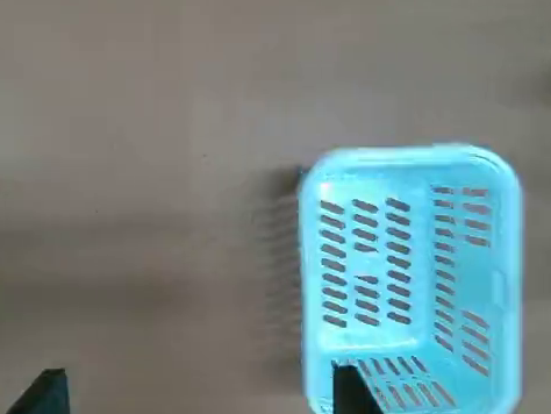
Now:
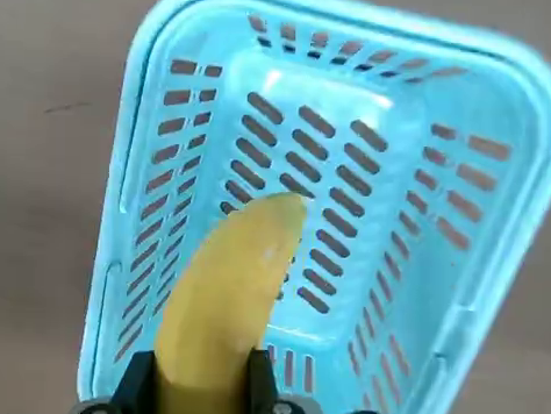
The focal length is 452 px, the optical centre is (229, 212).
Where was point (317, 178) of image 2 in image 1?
[376, 238]
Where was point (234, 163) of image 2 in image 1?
[323, 246]
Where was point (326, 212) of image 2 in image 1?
[388, 258]
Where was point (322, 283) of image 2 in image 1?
[401, 304]
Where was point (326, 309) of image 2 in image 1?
[409, 321]
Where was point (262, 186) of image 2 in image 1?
[344, 255]
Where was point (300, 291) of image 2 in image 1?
[389, 315]
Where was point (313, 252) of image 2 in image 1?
[389, 286]
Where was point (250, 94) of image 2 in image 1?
[321, 202]
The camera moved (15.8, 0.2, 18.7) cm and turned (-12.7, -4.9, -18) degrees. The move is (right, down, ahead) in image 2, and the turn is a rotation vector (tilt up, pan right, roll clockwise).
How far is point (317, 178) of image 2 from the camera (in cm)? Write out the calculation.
In image 1: (376, 238)
Lens distortion: small
Corrected for the turn = (376, 238) rotated by (12.7, 4.9, 18) degrees = (420, 190)
Shift in x = 420 - 317 = 103 px
Pixels from centre = 420 - 229 = 191 px
Depth = (focal length · move right - pixels from centre · move ahead) / shift = (452 · 15.8 - 191 · 18.7) / 103 = (7141.6 - 3571.7) / 103 = 3569.9 / 103 = 34.7 cm
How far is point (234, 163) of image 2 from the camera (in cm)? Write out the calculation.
In image 1: (323, 246)
Lens distortion: small
Corrected for the turn = (323, 246) rotated by (12.7, 4.9, 18) degrees = (364, 181)
Shift in x = 364 - 234 = 130 px
Pixels from centre = 364 - 229 = 135 px
Depth = (focal length · move right - pixels from centre · move ahead) / shift = (452 · 15.8 - 135 · 18.7) / 130 = (7141.6 - 2524.5) / 130 = 4617.1 / 130 = 35.5 cm
